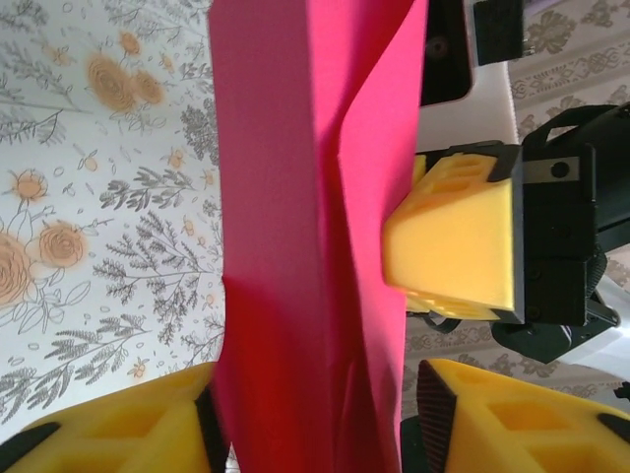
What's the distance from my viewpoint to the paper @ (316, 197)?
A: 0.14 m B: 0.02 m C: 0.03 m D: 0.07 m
D
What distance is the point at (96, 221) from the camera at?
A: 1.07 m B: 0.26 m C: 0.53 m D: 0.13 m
B
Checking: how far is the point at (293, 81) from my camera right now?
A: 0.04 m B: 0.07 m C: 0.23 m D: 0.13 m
B
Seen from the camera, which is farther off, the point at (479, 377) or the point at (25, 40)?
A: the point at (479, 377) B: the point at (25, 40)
B
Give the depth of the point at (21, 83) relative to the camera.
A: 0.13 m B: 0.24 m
B
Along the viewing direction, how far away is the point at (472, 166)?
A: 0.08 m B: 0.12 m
B
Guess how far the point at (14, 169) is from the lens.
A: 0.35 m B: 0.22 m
B
